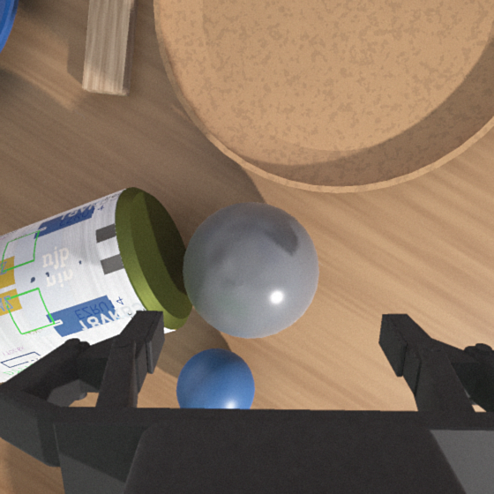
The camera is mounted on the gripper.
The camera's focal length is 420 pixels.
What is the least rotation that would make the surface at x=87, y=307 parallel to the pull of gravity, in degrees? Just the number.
75
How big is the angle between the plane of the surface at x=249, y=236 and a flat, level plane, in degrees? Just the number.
36
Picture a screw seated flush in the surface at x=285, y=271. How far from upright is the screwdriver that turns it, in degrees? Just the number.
36
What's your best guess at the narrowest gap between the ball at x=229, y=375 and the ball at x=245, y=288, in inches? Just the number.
0.7
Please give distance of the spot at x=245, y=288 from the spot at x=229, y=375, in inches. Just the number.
2.5
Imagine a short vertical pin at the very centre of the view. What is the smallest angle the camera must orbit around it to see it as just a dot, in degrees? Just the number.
11
